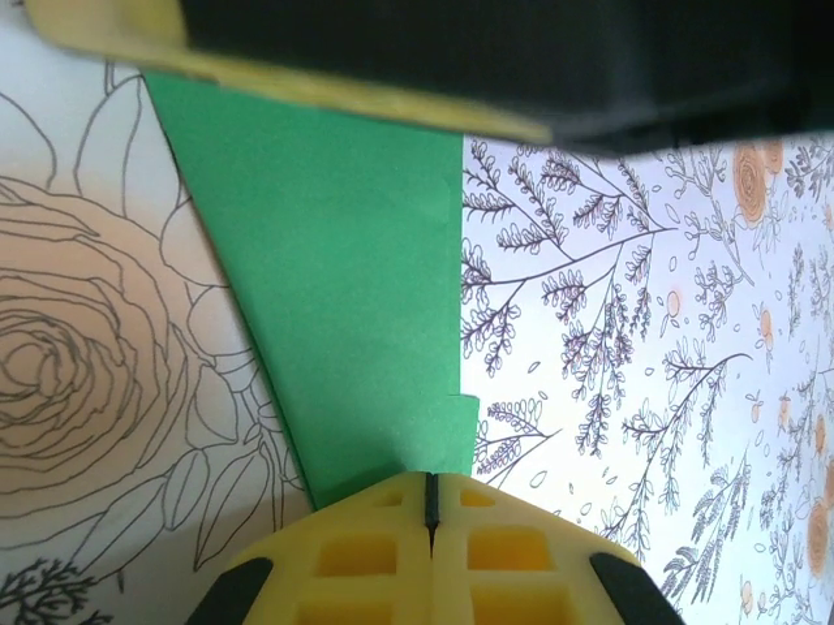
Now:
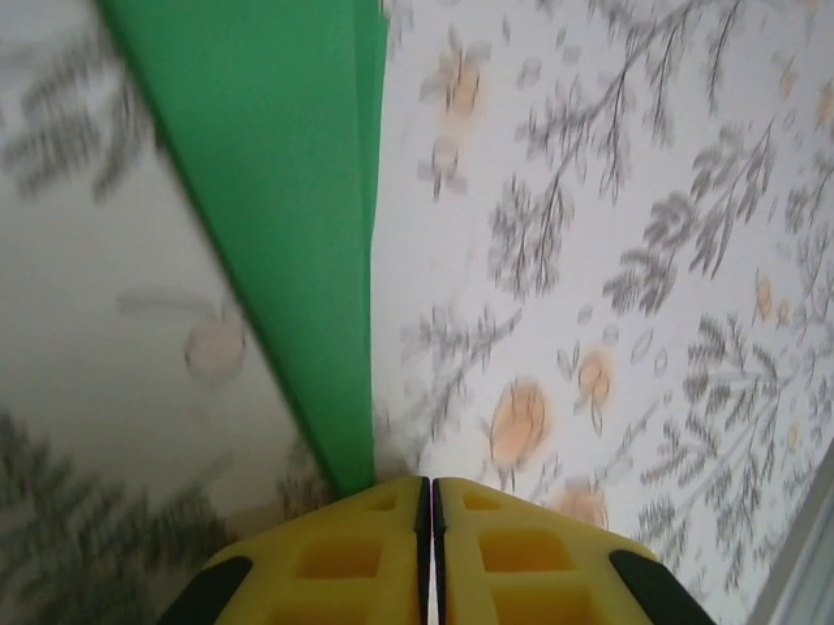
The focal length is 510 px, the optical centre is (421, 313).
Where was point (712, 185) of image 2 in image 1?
[706, 524]
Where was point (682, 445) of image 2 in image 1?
out of view
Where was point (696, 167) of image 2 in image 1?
[695, 515]
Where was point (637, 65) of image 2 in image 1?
[655, 460]
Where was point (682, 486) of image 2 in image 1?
out of view
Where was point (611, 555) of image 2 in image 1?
on the gripper
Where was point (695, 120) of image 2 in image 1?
[694, 479]
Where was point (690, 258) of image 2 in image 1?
[691, 594]
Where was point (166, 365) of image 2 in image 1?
out of view
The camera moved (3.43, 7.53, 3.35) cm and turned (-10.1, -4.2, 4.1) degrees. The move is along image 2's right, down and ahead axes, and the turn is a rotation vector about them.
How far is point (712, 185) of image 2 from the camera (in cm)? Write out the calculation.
Match in image 1: (706, 524)
Lens distortion: small
Without the rotation = (706, 524) rotated by (10.1, 4.2, -4.1) degrees = (752, 410)
Parallax in y = 410 - 185 = 225 px
Pixels from centre = 410 - 313 = 97 px
Depth = (focal length · move down - pixels from centre · move ahead) / parallax = (510 · 7.53 - 97 · 3.35) / 225 = (3840.3 - 324.95) / 225 = 3515.35 / 225 = 15.6 cm
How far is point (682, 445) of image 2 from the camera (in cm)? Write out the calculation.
Match in image 1: out of view, so can't triangulate
Depth by eye ≈ 15.3 cm
